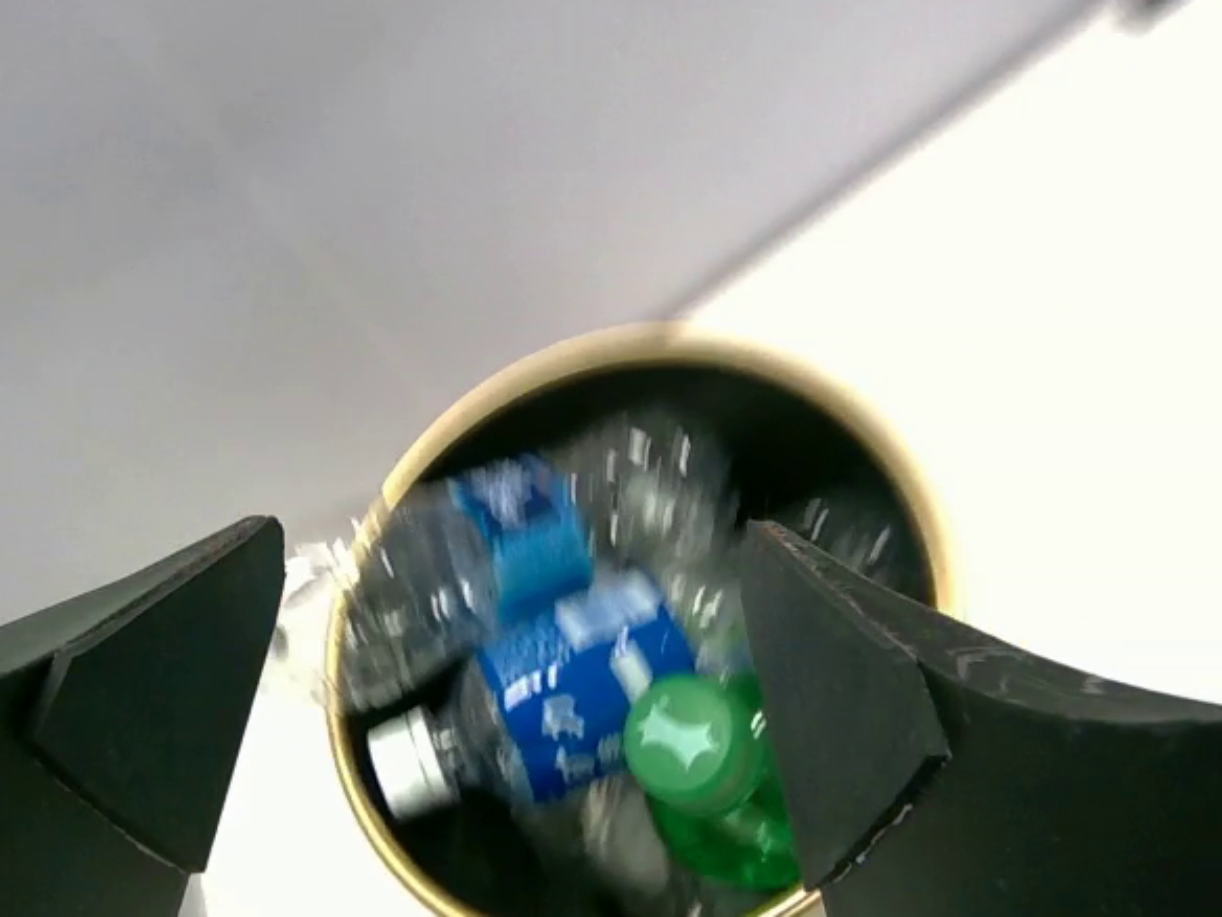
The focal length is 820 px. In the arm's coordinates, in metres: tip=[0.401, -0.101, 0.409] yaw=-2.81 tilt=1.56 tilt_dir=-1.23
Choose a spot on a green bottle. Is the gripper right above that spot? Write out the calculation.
Green bottle: pixel (693, 737)
Going straight down, the gripper lands at: (633, 699)
Offset right in the picture ≈ 0.014 m
Offset up in the picture ≈ -0.011 m
Picture right, in the arm's axes = (cos(yaw), sin(yaw)) = (cos(-2.81), sin(-2.81)) = (-0.946, -0.326)
Picture up, in the arm's axes = (-sin(yaw), cos(yaw)) = (0.326, -0.946)
Move = offset right * picture right + offset up * picture up = 0.014 * (-0.946, -0.326) + (-0.011) * (0.326, -0.946) = (-0.017, 0.006) m
New position = tip + move = (0.401, -0.101) + (-0.017, 0.006) = (0.384, -0.095) m
Length of the move = sqrt((-0.017)^2 + 0.006^2) = 0.018 m
Lined up (within 0.02 m)? 0.018 < 0.02, so yes
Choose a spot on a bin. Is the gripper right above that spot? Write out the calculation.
Bin: pixel (800, 434)
Going straight down, the gripper lands at: (633, 699)
Offset right in the picture ≈ 0.056 m
Offset up in the picture ≈ 0.122 m
Picture right, in the arm's axes = (cos(yaw), sin(yaw)) = (cos(-2.81), sin(-2.81)) = (-0.946, -0.326)
Picture up, in the arm's axes = (-sin(yaw), cos(yaw)) = (0.326, -0.946)
Move = offset right * picture right + offset up * picture up = 0.056 * (-0.946, -0.326) + 0.122 * (0.326, -0.946) = (-0.013, -0.134) m
New position = tip + move = (0.401, -0.101) + (-0.013, -0.134) = (0.388, -0.235) m
Length of the move = sqrt((-0.013)^2 + (-0.134)^2) = 0.135 m
Lined up (within 0.02 m)? 0.135 >= 0.02, so no
